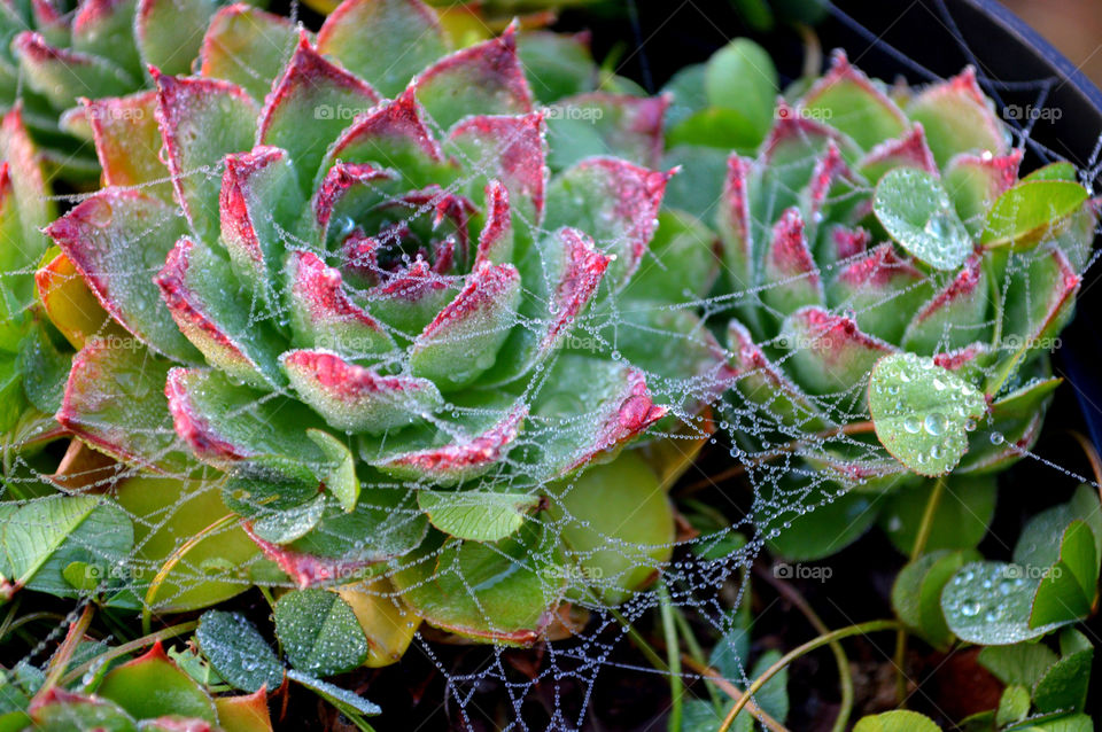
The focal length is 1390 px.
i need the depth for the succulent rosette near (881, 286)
Around 0.199 m.

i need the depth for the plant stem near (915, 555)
Around 0.206 m.

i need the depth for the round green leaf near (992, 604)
Around 0.196 m.

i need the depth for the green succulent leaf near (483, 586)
Around 0.183 m.

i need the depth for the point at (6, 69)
Around 0.207 m.

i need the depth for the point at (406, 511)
Around 0.180 m.

